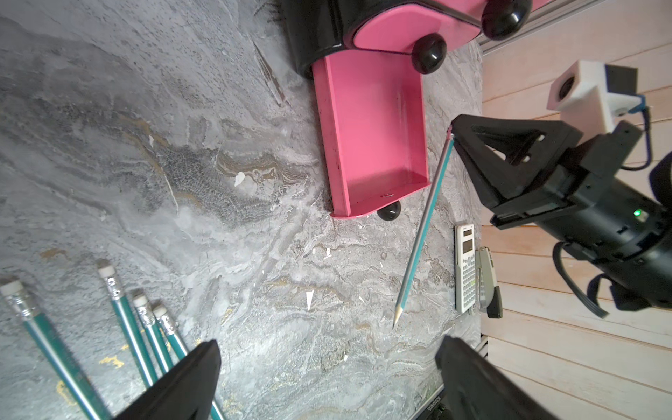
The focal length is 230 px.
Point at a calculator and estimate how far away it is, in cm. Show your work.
Pixel: (465, 269)
Opposite edges: (465, 224), (466, 310)
Apparent size = √((466 - 465)² + (310 - 224)²) = 86 px
True size ≈ 16.9 cm
Distance = focal length · true size / apparent size = 230 · 16.9 / 86 = 45.2 cm
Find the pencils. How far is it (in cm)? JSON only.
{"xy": [130, 327], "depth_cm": 14.6}
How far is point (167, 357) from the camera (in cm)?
16.0
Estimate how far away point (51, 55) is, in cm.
12.8
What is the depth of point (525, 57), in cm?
56.7
